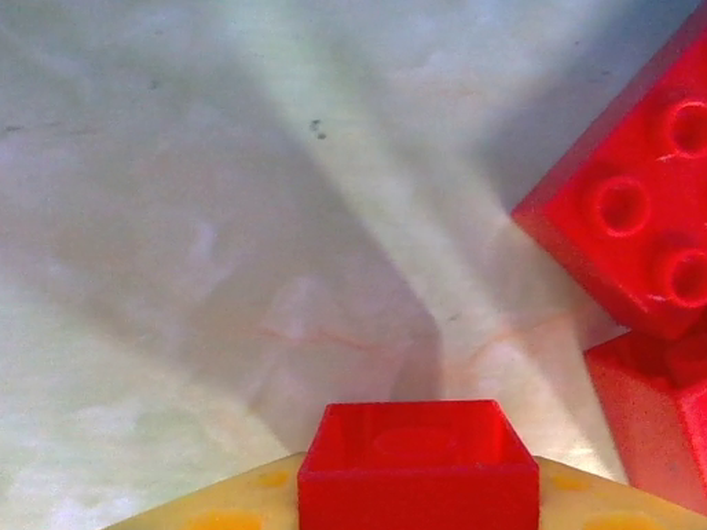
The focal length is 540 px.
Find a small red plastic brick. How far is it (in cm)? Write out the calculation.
Location: (420, 490)
Opposite edges: (298, 508), (538, 502)
Apparent span = √((538 − 298)² + (508 − 502)²) = 240 px
Real span ≈ 3.0 cm
Distance = focal length × real span / apparent span = 540 × 3.0 / 240 = 6.8 cm
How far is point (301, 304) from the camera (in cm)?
9.9
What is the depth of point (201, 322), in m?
0.097
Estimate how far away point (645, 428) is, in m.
0.090
